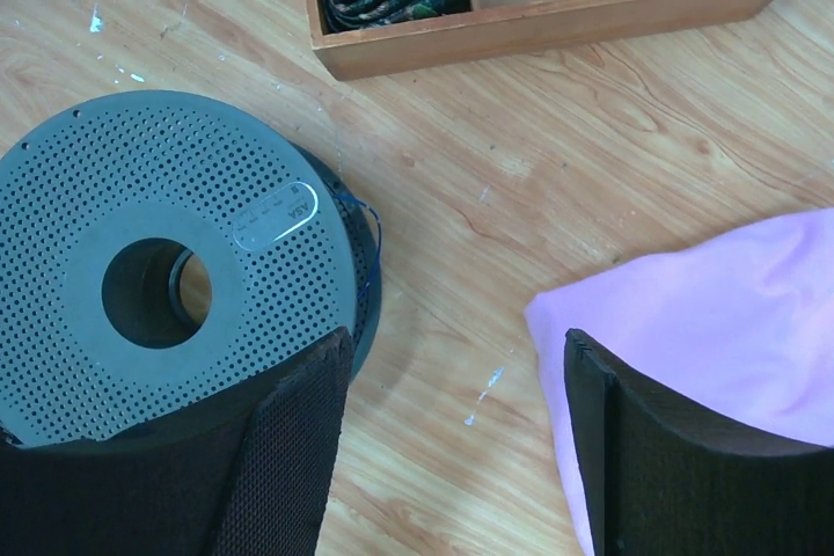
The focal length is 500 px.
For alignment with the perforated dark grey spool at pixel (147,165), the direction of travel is left.
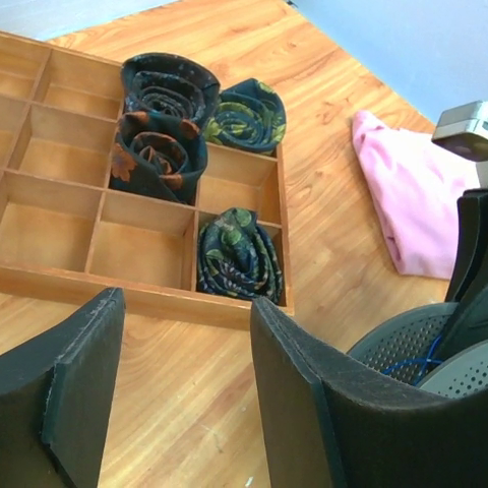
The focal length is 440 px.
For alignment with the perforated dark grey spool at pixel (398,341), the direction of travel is right.
